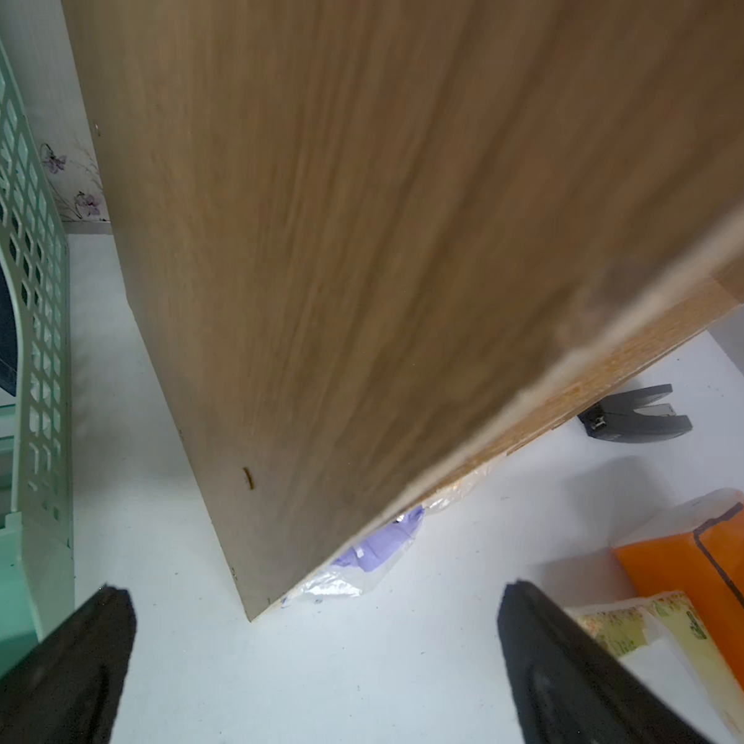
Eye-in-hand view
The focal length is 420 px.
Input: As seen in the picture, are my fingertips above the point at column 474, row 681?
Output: yes
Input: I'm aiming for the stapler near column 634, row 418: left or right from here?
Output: right
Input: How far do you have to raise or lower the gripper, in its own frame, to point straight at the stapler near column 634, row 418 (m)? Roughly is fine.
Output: down 0.13
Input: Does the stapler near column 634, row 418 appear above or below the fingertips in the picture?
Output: above
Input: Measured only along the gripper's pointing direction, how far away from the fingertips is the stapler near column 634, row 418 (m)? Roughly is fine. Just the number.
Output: 0.27
